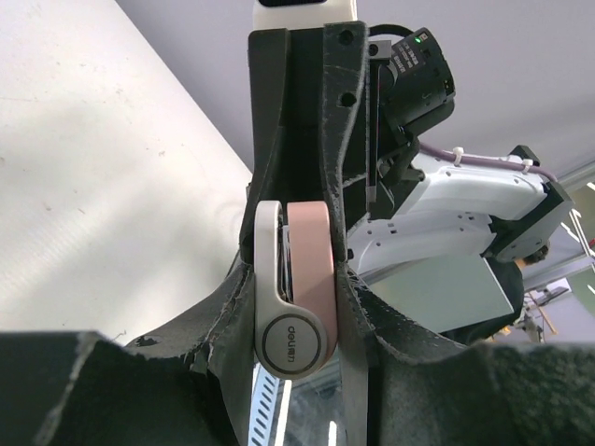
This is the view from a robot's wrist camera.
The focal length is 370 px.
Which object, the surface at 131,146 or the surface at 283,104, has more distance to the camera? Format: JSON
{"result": "surface at 131,146"}
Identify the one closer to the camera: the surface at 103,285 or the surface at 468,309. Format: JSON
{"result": "surface at 103,285"}
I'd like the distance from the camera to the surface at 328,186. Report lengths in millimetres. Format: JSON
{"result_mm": 155}
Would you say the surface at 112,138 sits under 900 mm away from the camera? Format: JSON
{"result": true}
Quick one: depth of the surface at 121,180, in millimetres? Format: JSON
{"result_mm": 399}
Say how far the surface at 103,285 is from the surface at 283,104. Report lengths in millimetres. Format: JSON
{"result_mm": 242}
